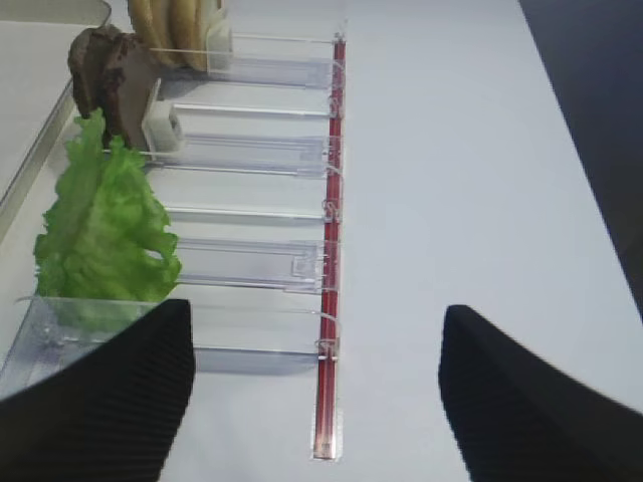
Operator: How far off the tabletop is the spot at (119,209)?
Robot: 7.4 centimetres.
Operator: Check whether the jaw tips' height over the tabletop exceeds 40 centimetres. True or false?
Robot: False.
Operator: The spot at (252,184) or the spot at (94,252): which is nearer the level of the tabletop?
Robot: The spot at (252,184).
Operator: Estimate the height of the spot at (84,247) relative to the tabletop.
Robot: 5.0 centimetres.
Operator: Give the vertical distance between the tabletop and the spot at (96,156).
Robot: 8.5 centimetres.
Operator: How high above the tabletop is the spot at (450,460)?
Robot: 0.0 centimetres.
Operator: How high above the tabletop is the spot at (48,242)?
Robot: 7.1 centimetres.
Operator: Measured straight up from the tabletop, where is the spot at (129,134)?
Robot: 5.2 centimetres.
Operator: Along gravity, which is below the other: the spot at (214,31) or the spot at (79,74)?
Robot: The spot at (214,31).
